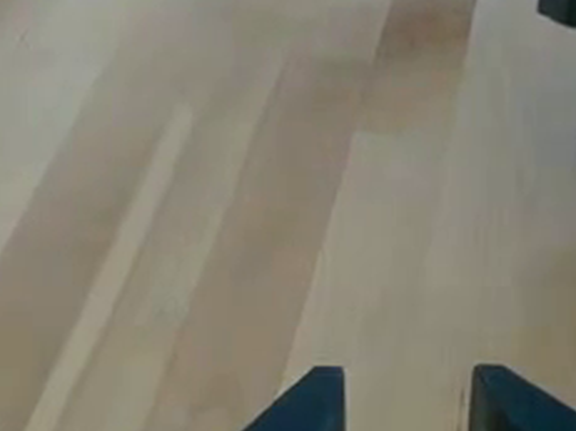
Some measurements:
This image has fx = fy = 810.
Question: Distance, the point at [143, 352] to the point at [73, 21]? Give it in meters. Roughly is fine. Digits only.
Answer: 0.22

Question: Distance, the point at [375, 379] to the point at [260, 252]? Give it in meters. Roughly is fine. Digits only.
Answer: 0.08

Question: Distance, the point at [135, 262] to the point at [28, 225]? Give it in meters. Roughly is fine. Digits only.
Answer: 0.06

